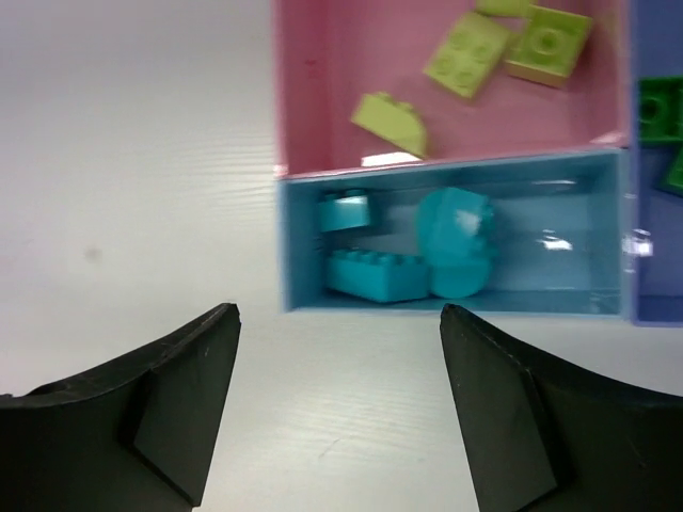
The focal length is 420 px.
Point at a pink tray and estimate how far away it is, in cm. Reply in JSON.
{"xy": [343, 48], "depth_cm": 28.8}
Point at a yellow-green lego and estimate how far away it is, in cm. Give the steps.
Position in the image: (471, 52)
Opposite edges: (446, 87), (492, 20)
Size in the image = √((492 - 446)² + (87 - 20)²) = 81 px
Real size ≈ 4.5 cm
Distance from the camera = focal length · real size / size in the image = 420 · 4.5 / 81 = 23.3 cm
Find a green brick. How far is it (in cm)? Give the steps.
Position in the image: (546, 52)
Opposite edges: (522, 34), (578, 58)
Size in the image = √((578 - 522)² + (58 - 34)²) = 61 px
Real size ≈ 3.2 cm
Distance from the camera = focal length · real size / size in the image = 420 · 3.2 / 61 = 22.0 cm
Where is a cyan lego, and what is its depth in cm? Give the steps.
Position in the image: (382, 277)
Opposite edges: (374, 301), (380, 253)
Size in the image = √((380 - 374)² + (301 - 253)²) = 48 px
Real size ≈ 2.7 cm
Distance from the camera = focal length · real size / size in the image = 420 · 2.7 / 48 = 23.6 cm
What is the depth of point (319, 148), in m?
0.273
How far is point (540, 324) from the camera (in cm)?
25.6
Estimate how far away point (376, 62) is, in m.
0.280
